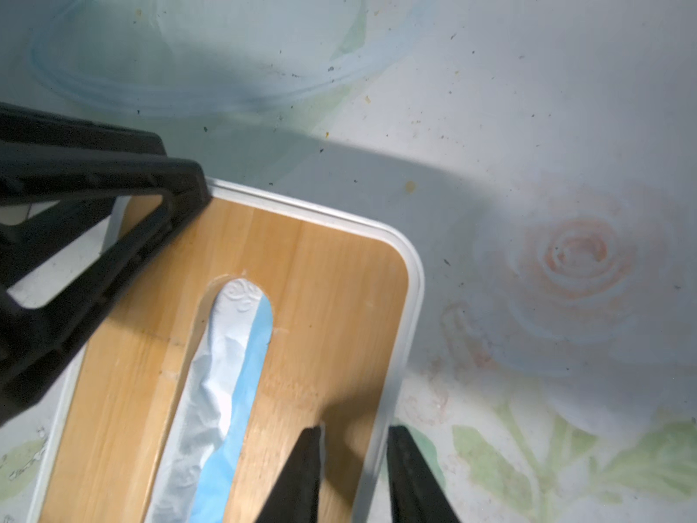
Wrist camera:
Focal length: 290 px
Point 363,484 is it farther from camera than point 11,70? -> no
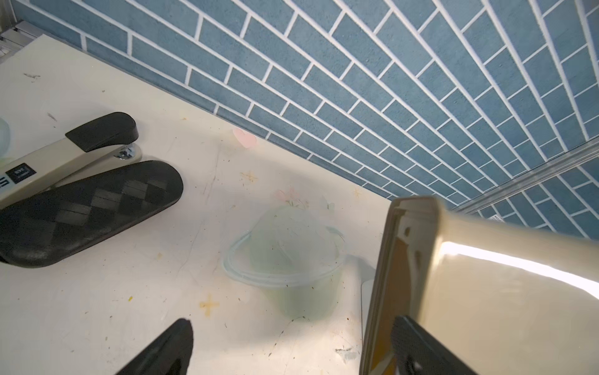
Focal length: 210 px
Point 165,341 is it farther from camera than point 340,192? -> no
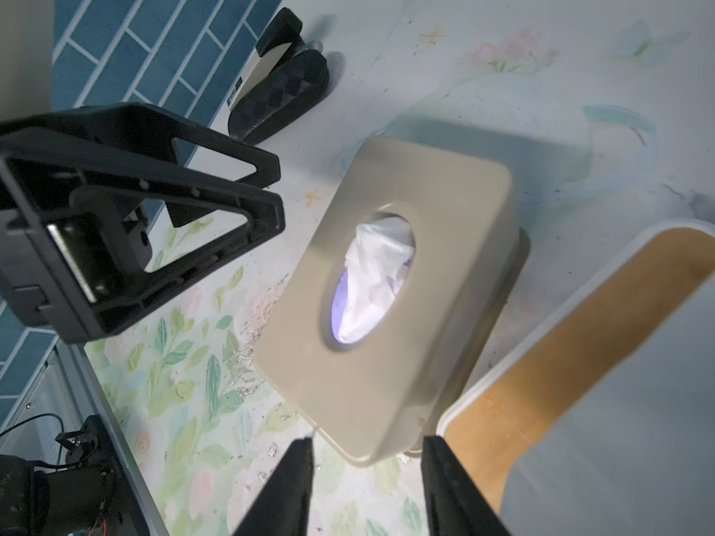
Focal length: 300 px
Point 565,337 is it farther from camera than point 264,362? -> no
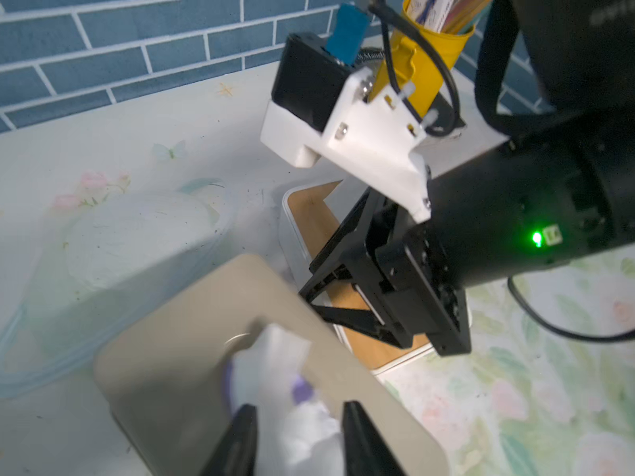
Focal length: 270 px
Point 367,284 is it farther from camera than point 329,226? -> no
